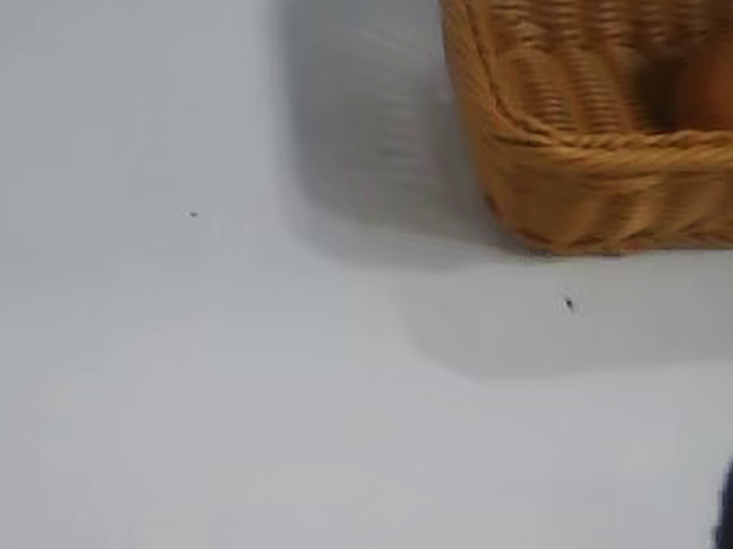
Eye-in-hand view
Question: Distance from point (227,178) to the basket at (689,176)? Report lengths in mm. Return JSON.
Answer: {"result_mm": 183}

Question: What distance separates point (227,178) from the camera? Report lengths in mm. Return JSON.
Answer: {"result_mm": 454}

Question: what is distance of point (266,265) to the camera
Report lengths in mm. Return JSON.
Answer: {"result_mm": 426}

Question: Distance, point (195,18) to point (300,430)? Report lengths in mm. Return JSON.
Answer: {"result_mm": 228}

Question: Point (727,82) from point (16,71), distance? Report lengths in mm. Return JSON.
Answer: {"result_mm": 300}

